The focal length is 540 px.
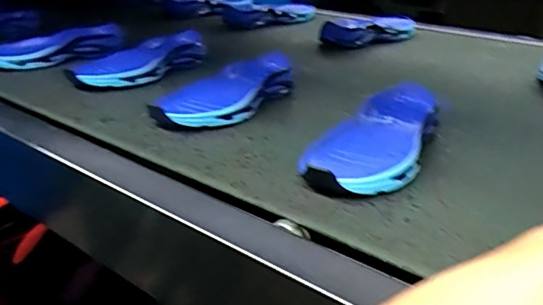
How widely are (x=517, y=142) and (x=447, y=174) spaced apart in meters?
0.128

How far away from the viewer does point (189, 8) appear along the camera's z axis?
3.675ft

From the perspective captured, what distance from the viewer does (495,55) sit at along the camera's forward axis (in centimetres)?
82.6

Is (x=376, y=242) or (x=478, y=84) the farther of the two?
(x=478, y=84)

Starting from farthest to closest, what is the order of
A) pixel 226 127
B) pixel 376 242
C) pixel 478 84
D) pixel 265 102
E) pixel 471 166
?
pixel 478 84
pixel 265 102
pixel 226 127
pixel 471 166
pixel 376 242

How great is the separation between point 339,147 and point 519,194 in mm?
160

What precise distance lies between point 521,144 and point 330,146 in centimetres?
21.8

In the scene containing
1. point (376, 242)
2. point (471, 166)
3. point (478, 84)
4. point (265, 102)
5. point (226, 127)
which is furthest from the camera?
point (478, 84)

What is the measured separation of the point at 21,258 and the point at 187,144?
754 mm

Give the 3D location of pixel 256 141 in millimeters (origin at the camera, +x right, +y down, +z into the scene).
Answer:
(-15, -12, 543)

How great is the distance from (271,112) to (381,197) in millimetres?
229

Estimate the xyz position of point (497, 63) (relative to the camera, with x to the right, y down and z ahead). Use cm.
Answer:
(33.4, -13.1, 79.5)

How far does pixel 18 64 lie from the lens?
0.722 m

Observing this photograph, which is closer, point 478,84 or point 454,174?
point 454,174

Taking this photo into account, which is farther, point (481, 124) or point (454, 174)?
point (481, 124)

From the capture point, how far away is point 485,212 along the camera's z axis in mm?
430

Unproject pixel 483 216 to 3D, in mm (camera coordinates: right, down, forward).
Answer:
(167, 51, 424)

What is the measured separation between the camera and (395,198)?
438 millimetres

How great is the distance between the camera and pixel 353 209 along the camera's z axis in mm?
422

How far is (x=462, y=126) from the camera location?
23.01 inches

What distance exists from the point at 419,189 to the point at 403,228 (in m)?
0.066

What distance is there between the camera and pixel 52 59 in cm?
75.0

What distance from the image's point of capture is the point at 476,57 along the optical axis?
821 millimetres
